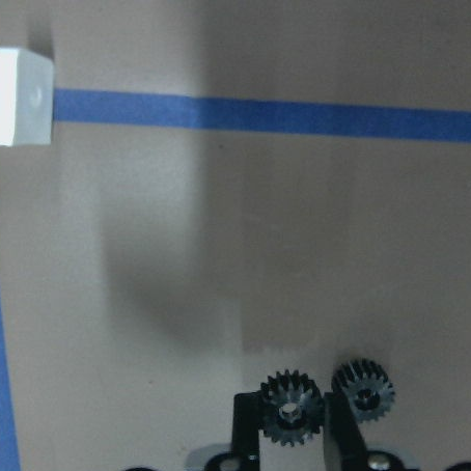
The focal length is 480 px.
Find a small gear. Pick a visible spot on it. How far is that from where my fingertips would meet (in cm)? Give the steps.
Where the fingertips would meet: pixel (290, 423), depth ≈ 16.0 cm
Small gear: pixel (293, 399), depth ≈ 15.7 cm
Forward = object depth - fingertip depth = 15.7 - 16.0 = -0.3 cm
Right of the fingertips ≈ 0.1 cm
Down from the fingertips ≈ -0.9 cm
Total distance = √(forward² + right² + down²) = √((-0.3)² + 0.1² + (-0.9)²) = 1.0 cm
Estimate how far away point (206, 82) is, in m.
0.151
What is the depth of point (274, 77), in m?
0.152
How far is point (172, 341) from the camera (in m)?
0.177
